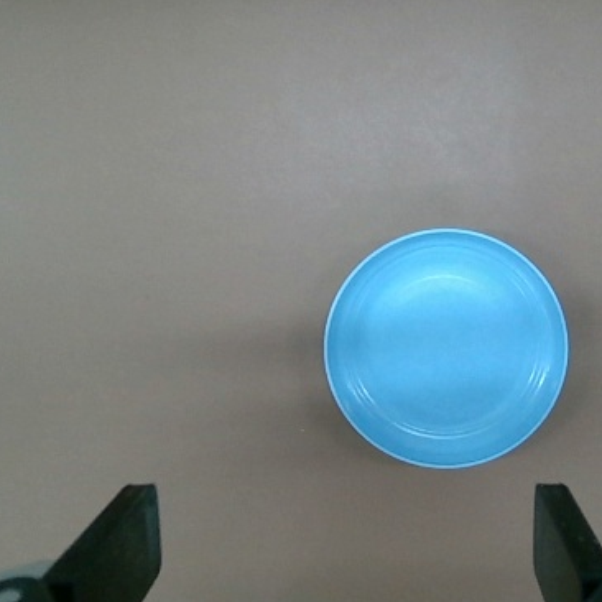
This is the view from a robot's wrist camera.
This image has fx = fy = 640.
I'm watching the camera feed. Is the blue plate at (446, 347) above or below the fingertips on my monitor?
above
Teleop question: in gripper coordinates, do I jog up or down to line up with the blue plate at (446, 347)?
down
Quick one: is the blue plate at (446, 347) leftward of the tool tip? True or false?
false
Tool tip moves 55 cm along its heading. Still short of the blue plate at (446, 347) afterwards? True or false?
false
